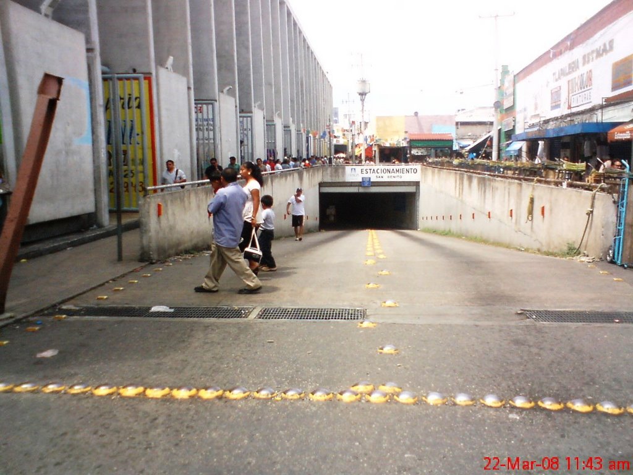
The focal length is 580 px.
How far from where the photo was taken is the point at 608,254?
33.9ft

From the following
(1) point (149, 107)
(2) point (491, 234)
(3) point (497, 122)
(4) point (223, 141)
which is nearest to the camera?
(1) point (149, 107)

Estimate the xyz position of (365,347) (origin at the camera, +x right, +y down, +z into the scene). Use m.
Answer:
(0.45, 1.00, 5.32)

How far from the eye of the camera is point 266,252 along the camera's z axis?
9.70 m

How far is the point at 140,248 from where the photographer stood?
988cm

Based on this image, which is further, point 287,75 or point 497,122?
point 287,75

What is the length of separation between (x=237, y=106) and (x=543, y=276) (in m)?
19.7

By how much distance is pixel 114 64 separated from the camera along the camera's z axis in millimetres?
15875

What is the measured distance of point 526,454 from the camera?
341 centimetres

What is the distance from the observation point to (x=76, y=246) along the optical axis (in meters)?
11.3

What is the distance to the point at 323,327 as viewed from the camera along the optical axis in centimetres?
598

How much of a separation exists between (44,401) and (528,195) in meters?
13.3

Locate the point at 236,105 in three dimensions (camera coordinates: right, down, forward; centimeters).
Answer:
(-353, -583, 2581)

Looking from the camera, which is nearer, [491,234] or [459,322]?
[459,322]

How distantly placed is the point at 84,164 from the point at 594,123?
19033 mm

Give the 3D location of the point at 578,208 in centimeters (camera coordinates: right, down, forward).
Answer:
(518, -58, 1154)

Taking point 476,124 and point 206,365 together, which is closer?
point 206,365

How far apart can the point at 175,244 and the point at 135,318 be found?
4694 mm

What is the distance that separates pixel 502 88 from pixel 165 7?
1324 inches

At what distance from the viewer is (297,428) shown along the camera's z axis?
375 centimetres

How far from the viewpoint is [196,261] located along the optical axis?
416 inches

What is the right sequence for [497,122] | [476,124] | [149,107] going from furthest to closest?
[476,124] → [497,122] → [149,107]

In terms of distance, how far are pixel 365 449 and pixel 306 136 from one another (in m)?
52.5
